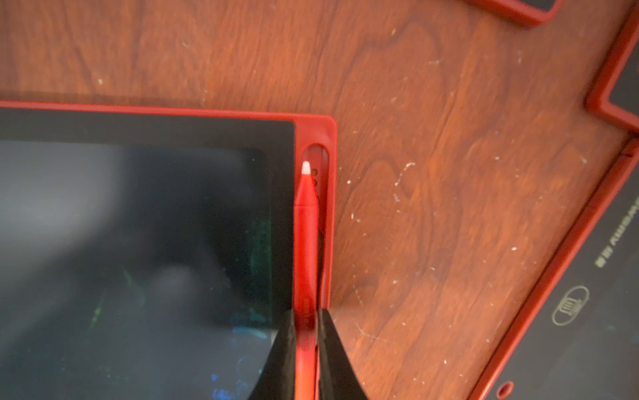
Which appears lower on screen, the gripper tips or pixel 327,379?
pixel 327,379
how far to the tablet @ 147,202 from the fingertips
~0.08 meters
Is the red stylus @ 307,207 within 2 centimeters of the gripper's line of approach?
no
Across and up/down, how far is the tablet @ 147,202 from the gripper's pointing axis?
left: 0.06 meters, then up: 0.05 meters
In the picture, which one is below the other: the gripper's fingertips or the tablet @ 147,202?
the gripper's fingertips
